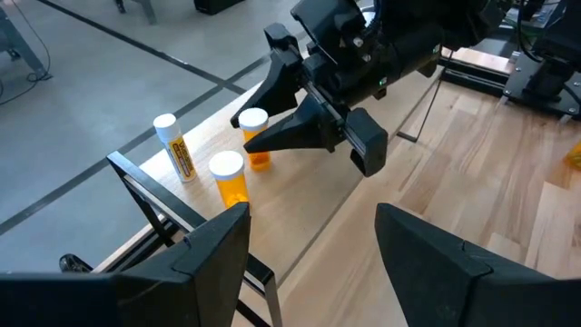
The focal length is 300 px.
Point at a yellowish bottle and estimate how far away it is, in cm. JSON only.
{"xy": [227, 163], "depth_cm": 22.8}
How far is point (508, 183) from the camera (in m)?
0.46
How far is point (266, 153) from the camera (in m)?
0.29
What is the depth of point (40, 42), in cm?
280.4
